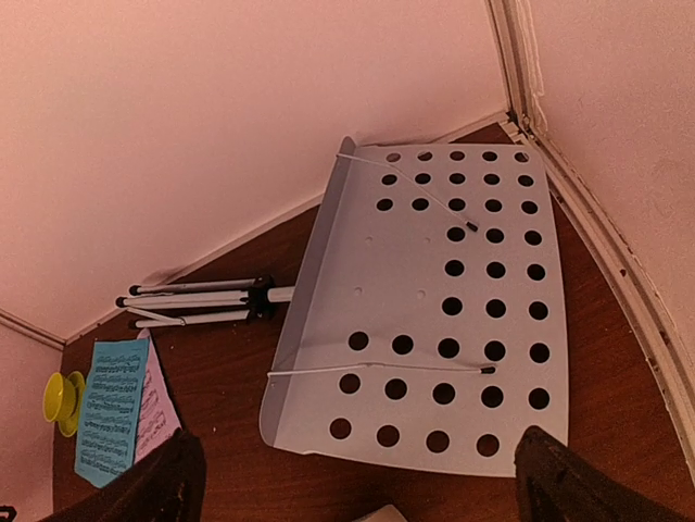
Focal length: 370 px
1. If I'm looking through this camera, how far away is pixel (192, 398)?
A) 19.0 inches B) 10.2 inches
A)
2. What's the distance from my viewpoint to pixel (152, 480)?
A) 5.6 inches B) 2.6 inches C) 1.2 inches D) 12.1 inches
B)
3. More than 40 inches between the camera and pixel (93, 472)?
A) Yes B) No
B)
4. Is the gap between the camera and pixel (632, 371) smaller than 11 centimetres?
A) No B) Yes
A)
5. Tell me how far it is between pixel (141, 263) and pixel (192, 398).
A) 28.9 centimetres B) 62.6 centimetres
A)
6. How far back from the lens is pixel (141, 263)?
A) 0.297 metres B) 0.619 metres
B)
